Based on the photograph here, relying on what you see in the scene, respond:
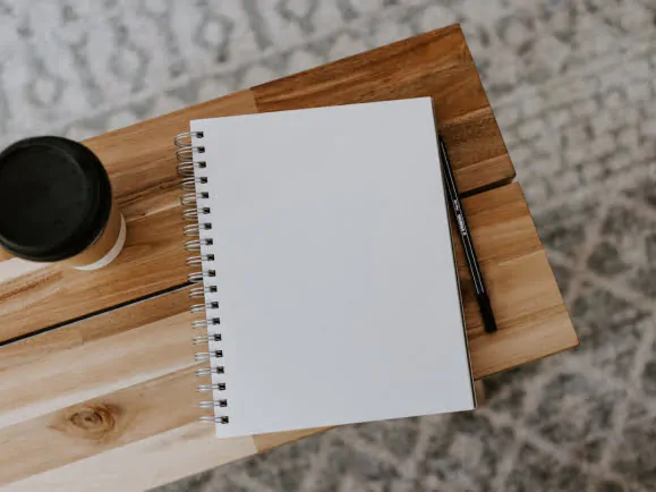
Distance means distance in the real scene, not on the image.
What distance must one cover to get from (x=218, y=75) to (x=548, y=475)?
81 cm

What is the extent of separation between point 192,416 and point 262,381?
0.29 ft

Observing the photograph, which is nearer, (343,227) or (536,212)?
(343,227)

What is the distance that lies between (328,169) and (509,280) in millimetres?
212

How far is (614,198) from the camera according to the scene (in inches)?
41.5

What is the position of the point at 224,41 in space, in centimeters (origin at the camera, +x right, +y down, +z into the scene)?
(-17, -34, 109)

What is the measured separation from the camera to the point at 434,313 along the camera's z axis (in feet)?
2.04

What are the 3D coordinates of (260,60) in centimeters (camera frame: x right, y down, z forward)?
(-11, -31, 109)

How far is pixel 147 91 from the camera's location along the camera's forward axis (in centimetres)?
108

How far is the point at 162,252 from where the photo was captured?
67 cm

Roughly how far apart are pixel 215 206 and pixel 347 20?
0.60 m

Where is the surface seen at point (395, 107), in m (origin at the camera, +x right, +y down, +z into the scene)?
(0.07, -0.14, 0.65)

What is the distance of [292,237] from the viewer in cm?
63

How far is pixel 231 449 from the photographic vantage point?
640 mm

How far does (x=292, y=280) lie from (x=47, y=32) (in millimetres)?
746

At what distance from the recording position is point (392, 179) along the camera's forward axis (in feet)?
2.10

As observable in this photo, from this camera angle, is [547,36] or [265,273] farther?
[547,36]

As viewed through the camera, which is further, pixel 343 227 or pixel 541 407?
pixel 541 407

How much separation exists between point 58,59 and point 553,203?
0.84 metres

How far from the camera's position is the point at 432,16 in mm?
1106

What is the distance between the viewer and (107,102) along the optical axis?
1.07 meters
